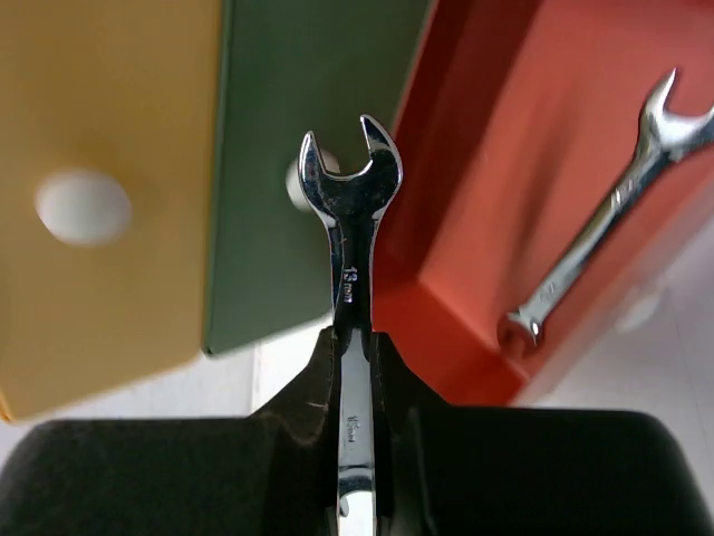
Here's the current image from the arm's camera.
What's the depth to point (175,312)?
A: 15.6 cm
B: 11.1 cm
A
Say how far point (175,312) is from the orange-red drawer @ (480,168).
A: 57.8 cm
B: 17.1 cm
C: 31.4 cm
B
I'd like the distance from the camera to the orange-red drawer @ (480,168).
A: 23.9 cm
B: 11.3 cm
A
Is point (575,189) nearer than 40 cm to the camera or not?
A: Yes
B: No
A
